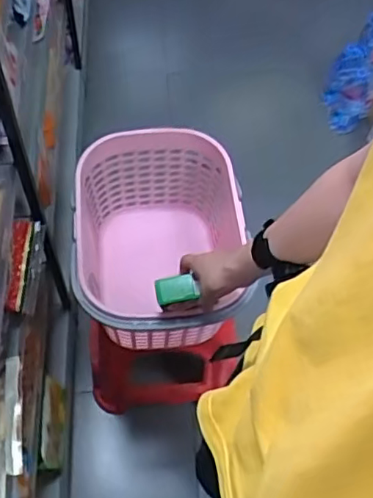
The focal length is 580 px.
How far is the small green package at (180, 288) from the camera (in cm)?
90.4
